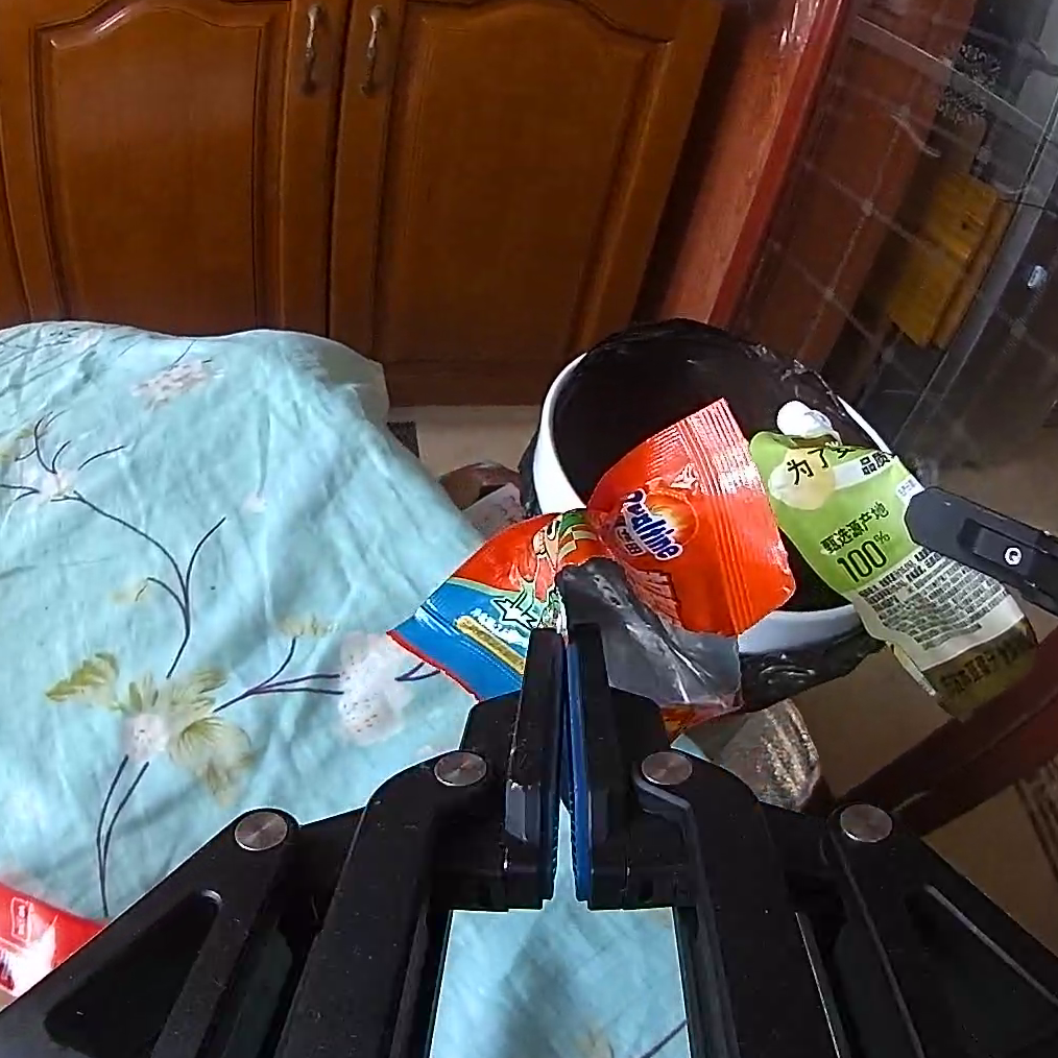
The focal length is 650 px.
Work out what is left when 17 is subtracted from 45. Subtracting 17 from 45 leaves 28.
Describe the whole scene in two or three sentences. A black gripper holds colourful plastic packaging beside a bin with a dark liner, while a green pouch is held near the bin's right side. A light blue floral cloth covers the surface on the left. Brown wooden cabinet doors stand in the background.
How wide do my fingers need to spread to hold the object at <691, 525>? 1.3 inches
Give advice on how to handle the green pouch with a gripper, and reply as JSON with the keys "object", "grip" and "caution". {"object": "green pouch", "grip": "pinch a flat edge gently between the fingertips", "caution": "avoid squeezing hard in case anything is left inside"}
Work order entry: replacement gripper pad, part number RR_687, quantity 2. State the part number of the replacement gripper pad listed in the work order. The part number is RR_687.
